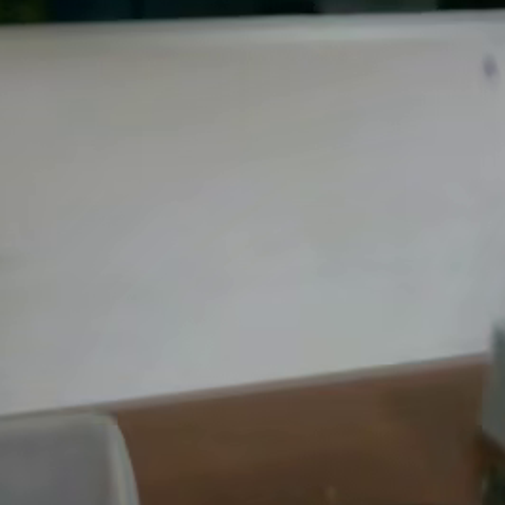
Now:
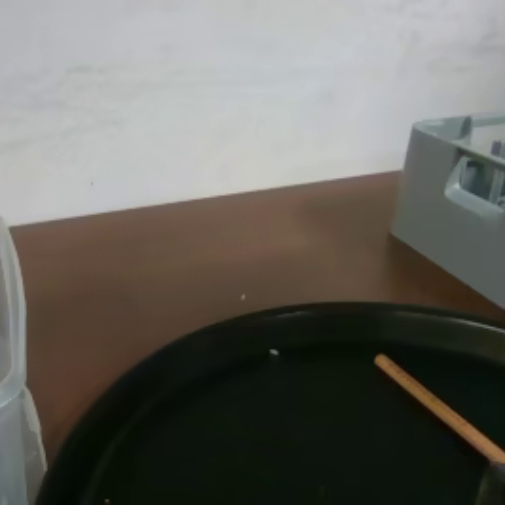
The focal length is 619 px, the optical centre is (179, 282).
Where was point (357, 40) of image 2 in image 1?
[437, 238]
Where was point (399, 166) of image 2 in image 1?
[484, 350]
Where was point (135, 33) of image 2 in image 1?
[231, 236]
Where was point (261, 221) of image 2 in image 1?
[347, 407]
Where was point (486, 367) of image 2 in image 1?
out of view
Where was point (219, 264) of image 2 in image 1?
[307, 454]
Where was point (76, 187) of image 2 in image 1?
[172, 368]
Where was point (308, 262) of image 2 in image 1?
[395, 456]
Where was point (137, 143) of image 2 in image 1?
[230, 329]
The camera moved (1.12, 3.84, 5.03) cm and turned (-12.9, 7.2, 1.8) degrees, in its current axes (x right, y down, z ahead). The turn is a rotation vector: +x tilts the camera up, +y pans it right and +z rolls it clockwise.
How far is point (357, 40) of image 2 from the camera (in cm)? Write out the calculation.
Same point in image 1: (437, 238)
Lens distortion: small
Without the rotation = (437, 238) rotated by (12.9, -7.2, -1.8) degrees = (355, 91)
Parallax in y = 91 − 40 = 51 px
Pixels from centre = 91 − 282 = -191 px
Depth = (focal length × move down − pixels from centre × move ahead) ÷ parallax = (619 × 3.84 − (-191) × 5.03) ÷ 51 = (2376.96 − (-960.73)) ÷ 51 = 3337.69 ÷ 51 = 65.4 cm
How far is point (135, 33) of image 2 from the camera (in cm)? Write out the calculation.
Same point in image 1: (231, 236)
Lens distortion: small
Without the rotation = (231, 236) rotated by (12.9, -7.2, -1.8) degrees = (150, 91)
Parallax in y = 91 − 33 = 58 px
Pixels from centre = 91 − 282 = -191 px
Depth = (focal length × move down − pixels from centre × move ahead) ÷ parallax = (619 × 3.84 − (-191) × 5.03) ÷ 58 = (2376.96 − (-960.73)) ÷ 58 = 3337.69 ÷ 58 = 57.5 cm
